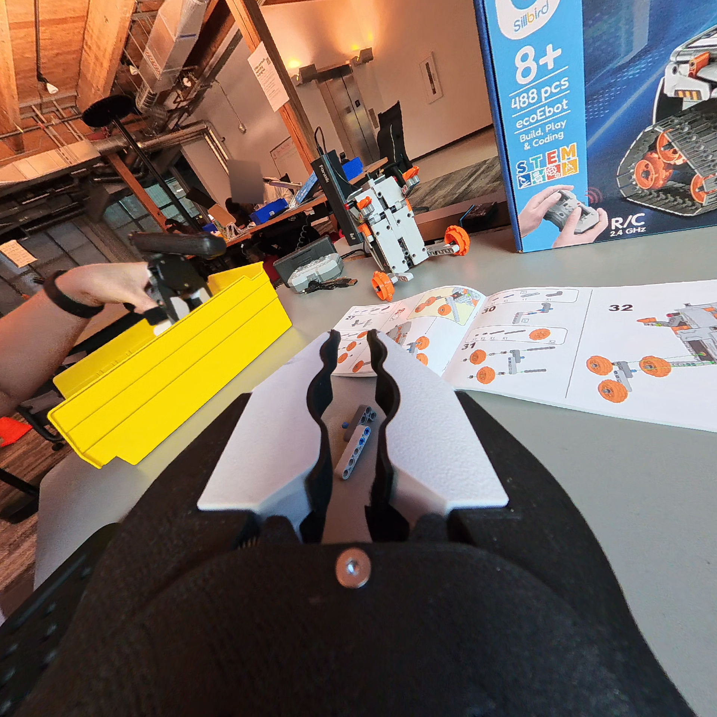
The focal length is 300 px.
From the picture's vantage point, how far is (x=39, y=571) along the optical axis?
0.273m

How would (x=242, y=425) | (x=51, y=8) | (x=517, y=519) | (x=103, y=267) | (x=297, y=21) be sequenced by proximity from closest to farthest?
(x=517, y=519) < (x=242, y=425) < (x=103, y=267) < (x=51, y=8) < (x=297, y=21)

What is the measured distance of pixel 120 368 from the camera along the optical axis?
0.314 metres

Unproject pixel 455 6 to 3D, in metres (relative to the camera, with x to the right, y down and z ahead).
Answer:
(1.461, -5.307, 4.536)

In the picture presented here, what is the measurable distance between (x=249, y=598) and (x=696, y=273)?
0.311 m

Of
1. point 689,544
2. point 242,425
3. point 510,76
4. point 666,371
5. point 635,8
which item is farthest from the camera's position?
point 510,76

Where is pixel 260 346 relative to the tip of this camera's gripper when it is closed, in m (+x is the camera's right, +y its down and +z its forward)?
(-0.139, -0.004, 0.279)

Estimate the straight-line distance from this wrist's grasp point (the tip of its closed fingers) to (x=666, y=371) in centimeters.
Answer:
17.2

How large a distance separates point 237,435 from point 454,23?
7.070m

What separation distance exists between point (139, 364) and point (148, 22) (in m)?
6.293

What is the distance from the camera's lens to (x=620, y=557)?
11.9 cm

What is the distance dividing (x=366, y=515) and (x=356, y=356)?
0.535ft

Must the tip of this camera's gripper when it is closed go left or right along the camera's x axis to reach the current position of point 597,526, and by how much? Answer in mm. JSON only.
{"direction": "right", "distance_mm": 104}

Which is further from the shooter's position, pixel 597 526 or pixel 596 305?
pixel 596 305

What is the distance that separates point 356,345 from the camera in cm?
33.1

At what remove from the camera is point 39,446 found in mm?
2905

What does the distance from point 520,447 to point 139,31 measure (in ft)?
21.544

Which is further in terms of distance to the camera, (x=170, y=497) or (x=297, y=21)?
(x=297, y=21)

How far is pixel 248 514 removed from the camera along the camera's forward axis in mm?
62

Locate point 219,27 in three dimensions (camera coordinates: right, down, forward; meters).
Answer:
(-1.967, -4.699, 4.265)

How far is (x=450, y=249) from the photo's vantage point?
0.361 meters

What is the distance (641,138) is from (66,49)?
6704 mm

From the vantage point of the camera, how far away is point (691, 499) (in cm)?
12.2

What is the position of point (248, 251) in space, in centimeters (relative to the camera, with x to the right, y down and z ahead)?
(-118.3, -115.1, 322.6)

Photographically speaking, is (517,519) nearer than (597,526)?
Yes

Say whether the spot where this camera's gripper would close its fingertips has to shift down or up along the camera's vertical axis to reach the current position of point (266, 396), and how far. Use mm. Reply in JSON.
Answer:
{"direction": "down", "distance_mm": 25}

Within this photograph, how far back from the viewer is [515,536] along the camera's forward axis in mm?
58
